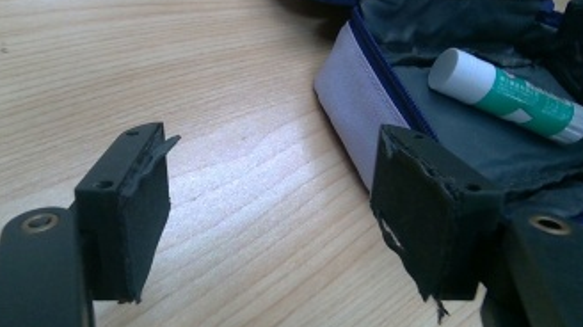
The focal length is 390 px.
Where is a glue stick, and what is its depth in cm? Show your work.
Location: (464, 77)
Edges: (502, 117), (519, 79)
Size in pixels = √((519 − 502)² + (117 − 79)²) = 42 px
Physical size ≈ 2.3 cm
Distance from the camera = focal length × physical size ÷ size in pixels = 390 × 2.3 ÷ 42 = 21.4 cm
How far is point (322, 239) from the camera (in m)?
0.167
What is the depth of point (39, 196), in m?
0.140
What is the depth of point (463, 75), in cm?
21.4
